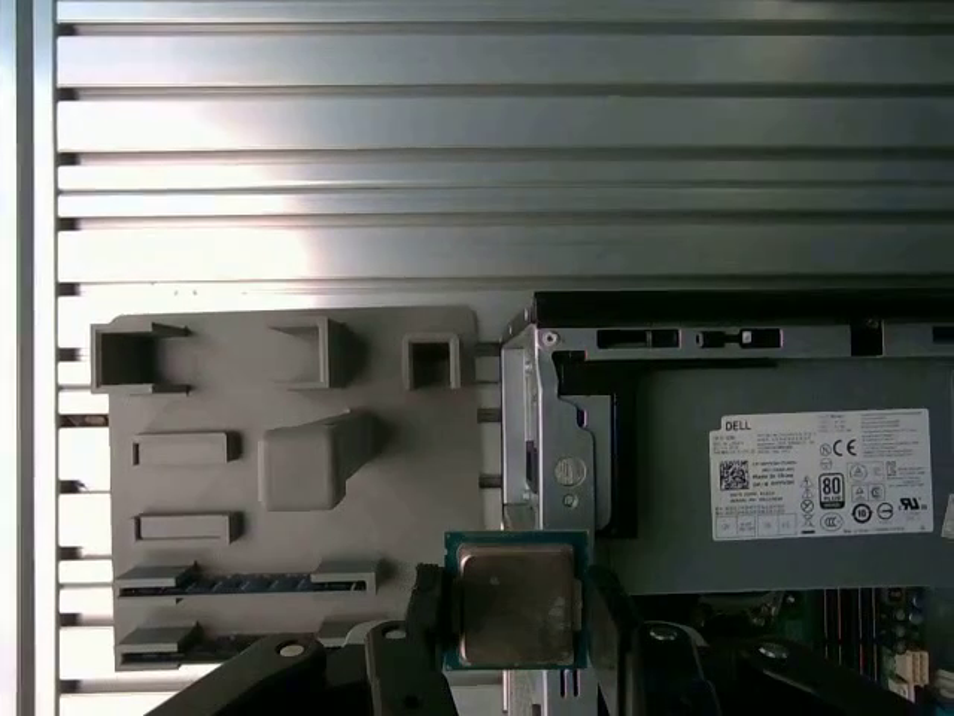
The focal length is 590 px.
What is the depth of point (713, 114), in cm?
36.4
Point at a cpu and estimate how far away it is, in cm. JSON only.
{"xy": [517, 601], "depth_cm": 15.1}
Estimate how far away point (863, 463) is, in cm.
20.1
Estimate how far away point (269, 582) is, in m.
0.336
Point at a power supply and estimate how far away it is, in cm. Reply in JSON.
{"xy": [790, 449], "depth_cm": 20.1}
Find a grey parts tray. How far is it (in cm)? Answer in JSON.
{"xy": [433, 478], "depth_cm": 35.2}
